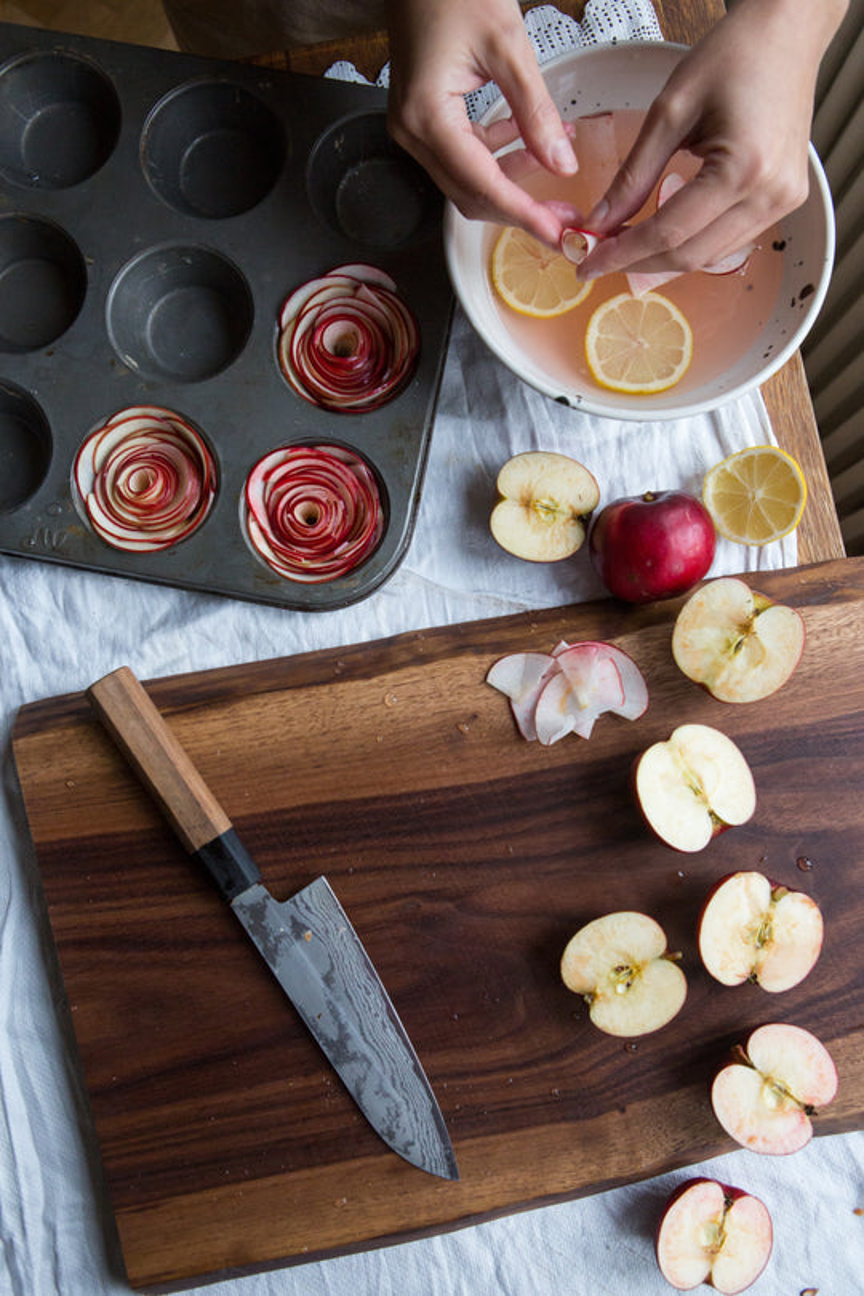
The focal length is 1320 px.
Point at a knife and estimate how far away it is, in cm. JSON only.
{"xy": [288, 940], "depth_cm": 64.8}
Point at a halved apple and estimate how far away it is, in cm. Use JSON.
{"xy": [736, 640], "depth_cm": 65.5}
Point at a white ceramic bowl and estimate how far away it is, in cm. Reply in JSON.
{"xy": [800, 253], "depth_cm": 63.9}
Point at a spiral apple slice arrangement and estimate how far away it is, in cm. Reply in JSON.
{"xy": [348, 340], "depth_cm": 67.6}
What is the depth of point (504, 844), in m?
0.666
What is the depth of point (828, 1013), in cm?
65.7
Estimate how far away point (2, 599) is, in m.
0.688
